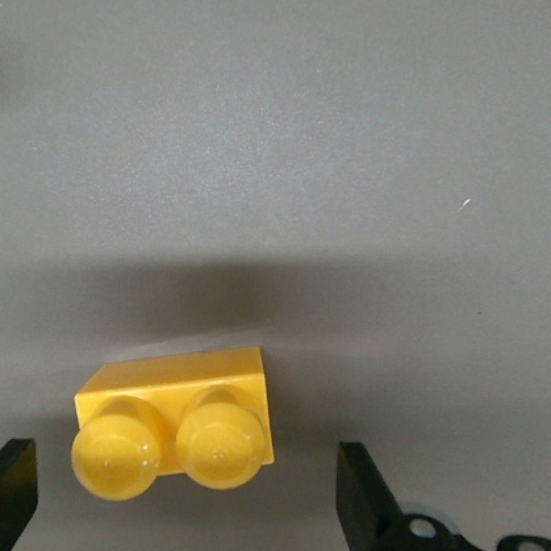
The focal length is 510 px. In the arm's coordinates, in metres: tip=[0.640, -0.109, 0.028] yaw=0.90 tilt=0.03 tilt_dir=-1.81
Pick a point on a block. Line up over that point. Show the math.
Block: pixel (174, 422)
Going straight down, the gripper lands at: (189, 452)
Gap right in the picture ≈ -0.005 m
Gap up in the picture ≈ 0.009 m
Picture right, in the arm's axes = (cos(yaw), sin(yaw)) = (cos(0.90), sin(0.90)) = (0.622, 0.783)
Picture up, in the arm's axes = (-sin(yaw), cos(yaw)) = (-0.783, 0.622)
Move = gap right × picture right + gap up × picture up = -0.005 × (0.622, 0.783) + 0.009 × (-0.783, 0.622) = (-0.010, 0.002) m
New position = tip + move = (0.640, -0.109) + (-0.010, 0.002) = (0.630, -0.107) m
Length of the move = √((-0.010)² + 0.002²) = 0.010 m
Lined up to begin with (within 0.02 m)? 0.010 < 0.02, so yes
